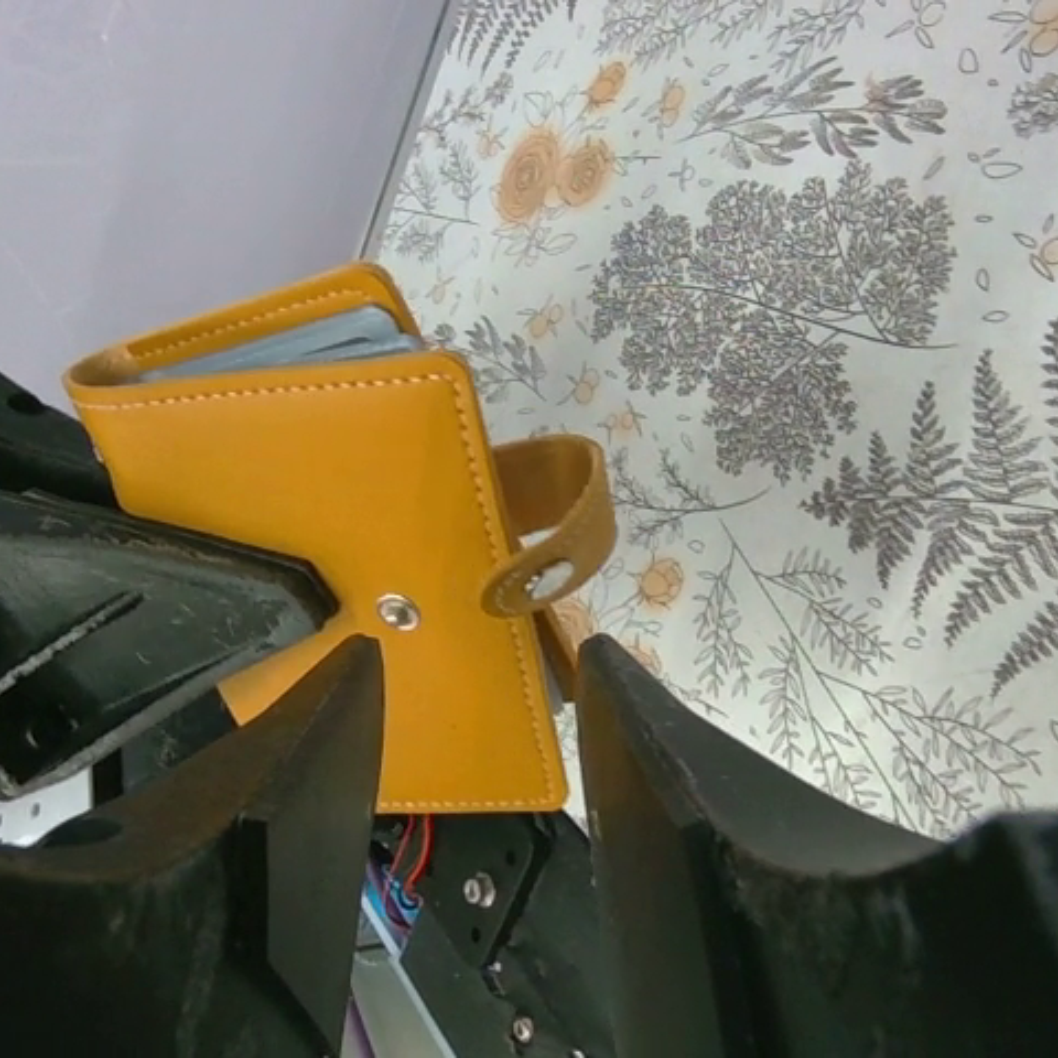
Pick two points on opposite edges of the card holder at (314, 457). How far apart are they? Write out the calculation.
Actual size ≈ 11.4 cm
Edge pixels: (263, 298), (541, 810)
Size in pixels = √((541 − 263)² + (810 − 298)²) = 583 px
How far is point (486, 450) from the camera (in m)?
0.155
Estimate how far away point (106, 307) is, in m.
0.590
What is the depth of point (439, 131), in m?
0.514
